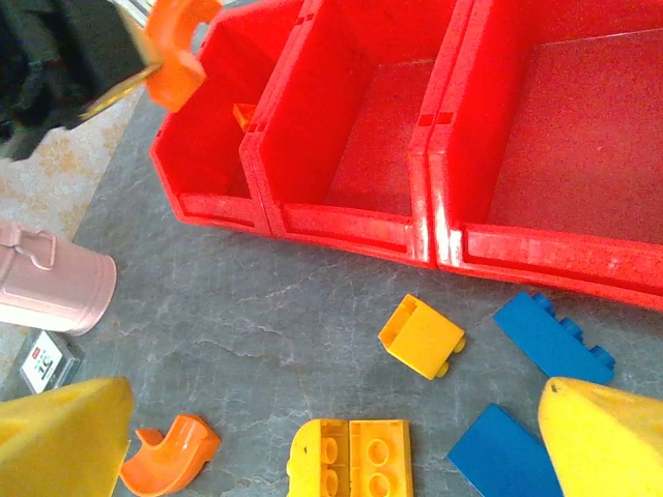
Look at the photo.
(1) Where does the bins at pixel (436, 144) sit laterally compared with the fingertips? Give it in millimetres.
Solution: Right by 45 millimetres.
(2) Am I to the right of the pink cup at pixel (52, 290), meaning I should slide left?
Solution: Yep.
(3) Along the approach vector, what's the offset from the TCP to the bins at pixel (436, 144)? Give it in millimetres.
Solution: 115 millimetres.
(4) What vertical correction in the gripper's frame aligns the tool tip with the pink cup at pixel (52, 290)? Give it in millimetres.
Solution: Down by 130 millimetres.
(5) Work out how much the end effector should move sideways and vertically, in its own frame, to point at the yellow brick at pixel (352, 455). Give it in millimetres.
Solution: Right by 9 millimetres / down by 124 millimetres.
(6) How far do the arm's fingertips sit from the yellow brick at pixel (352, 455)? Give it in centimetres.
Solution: 14.6 centimetres.
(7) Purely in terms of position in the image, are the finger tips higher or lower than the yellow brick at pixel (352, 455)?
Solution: Higher.
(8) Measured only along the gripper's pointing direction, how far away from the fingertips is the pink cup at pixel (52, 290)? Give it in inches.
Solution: 9.8 inches.
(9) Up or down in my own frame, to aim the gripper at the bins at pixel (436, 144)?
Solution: Up.
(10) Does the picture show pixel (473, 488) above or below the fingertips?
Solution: Below.
